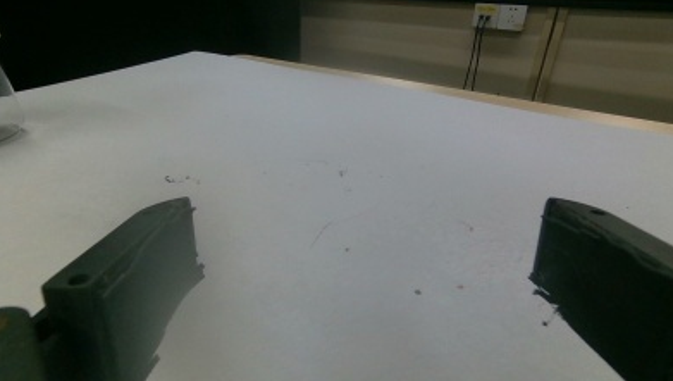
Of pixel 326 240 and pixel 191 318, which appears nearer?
pixel 191 318

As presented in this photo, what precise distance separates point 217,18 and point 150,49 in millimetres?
255

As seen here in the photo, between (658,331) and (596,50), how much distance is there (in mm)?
1528

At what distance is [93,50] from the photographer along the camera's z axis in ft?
2.636

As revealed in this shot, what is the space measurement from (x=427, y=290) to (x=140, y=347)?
14.3cm

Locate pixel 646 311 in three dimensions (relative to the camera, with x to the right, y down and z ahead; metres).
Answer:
(0.055, 0.021, 0.067)

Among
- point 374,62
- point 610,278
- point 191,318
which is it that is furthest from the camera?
point 374,62

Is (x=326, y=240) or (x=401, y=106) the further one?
(x=401, y=106)

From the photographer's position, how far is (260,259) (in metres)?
0.205

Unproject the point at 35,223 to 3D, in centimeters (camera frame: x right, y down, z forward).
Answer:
(-19.1, 2.1, 23.3)

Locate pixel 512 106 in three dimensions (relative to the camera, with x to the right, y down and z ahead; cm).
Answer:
(22.3, -10.7, 47.5)

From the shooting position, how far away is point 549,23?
1.277 m

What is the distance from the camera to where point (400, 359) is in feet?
0.504

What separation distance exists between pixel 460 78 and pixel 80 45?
126.5 cm

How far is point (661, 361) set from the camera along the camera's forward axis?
65mm

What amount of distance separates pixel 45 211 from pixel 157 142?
114 mm

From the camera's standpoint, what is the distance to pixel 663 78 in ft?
3.960

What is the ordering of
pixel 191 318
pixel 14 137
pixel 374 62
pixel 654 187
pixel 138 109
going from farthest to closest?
pixel 374 62 → pixel 138 109 → pixel 14 137 → pixel 654 187 → pixel 191 318

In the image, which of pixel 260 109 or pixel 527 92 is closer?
pixel 260 109

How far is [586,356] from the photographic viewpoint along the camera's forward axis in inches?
6.10

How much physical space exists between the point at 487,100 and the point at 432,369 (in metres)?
0.424

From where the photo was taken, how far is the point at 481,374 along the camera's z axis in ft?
0.484

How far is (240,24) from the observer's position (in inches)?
46.47
